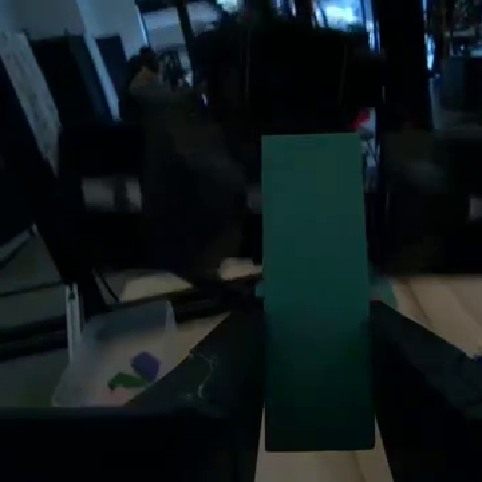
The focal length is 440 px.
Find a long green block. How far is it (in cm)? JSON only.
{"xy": [319, 414], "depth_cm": 9.3}
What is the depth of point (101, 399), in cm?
55.5
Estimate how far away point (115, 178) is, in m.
0.17
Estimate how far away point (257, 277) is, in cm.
75.5
